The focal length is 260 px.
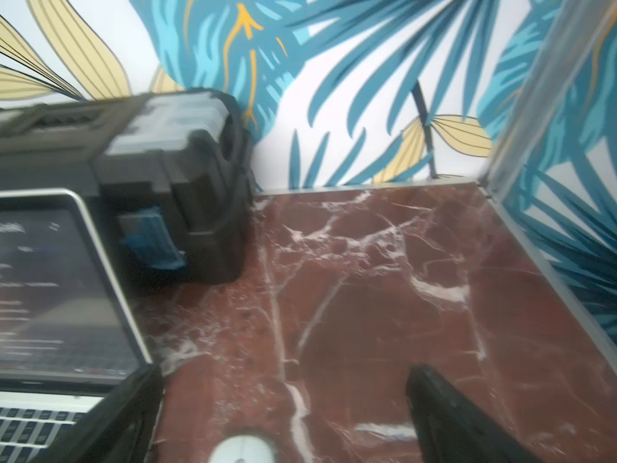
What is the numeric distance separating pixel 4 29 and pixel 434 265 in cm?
64.9

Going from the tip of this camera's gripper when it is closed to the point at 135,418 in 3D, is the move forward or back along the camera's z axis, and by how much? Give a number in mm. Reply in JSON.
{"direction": "back", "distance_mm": 19}

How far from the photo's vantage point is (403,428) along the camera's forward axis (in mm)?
250

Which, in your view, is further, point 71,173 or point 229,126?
point 229,126

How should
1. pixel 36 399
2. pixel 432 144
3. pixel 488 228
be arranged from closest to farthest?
pixel 36 399, pixel 488 228, pixel 432 144

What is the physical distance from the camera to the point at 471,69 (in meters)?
0.39

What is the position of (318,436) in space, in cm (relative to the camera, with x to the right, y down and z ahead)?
(0.7, 17.7, 24.5)

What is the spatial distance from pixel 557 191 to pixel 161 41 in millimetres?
586

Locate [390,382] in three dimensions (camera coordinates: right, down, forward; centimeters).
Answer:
(8.0, 14.2, 27.4)

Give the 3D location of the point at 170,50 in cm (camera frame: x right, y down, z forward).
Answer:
(-19.4, -23.5, 34.1)

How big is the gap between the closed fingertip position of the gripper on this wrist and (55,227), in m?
0.20

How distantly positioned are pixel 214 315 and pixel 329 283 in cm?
15.3

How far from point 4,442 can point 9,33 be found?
0.46m

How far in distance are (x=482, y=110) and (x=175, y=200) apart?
18.37 inches

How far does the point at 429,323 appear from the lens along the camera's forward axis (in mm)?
314

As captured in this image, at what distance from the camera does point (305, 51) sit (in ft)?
1.18

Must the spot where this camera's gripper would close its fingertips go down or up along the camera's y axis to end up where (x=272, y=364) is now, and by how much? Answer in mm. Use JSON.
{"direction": "down", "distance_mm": 86}

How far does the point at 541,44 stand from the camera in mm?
378

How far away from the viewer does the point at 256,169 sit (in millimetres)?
472

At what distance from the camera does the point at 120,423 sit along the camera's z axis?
6.9 cm

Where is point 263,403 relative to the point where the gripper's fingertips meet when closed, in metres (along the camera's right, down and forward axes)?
(-0.037, 0.112, 0.164)

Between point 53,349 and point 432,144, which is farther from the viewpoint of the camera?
point 432,144

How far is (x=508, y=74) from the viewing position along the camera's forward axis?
0.40m

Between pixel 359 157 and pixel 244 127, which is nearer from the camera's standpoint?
pixel 244 127

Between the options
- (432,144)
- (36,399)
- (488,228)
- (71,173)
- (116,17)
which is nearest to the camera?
(71,173)

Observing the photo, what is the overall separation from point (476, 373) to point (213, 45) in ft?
1.57

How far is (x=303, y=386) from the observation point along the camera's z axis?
0.27 m
